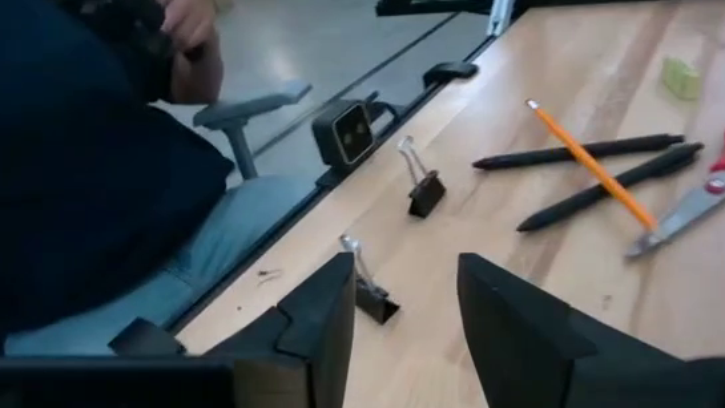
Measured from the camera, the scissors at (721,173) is 26 cm away.
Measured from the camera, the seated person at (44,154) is 41 cm away.
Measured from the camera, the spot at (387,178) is 36 cm away.
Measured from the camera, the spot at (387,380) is 22 cm away.
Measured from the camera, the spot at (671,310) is 21 cm away.
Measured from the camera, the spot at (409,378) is 21 cm away.
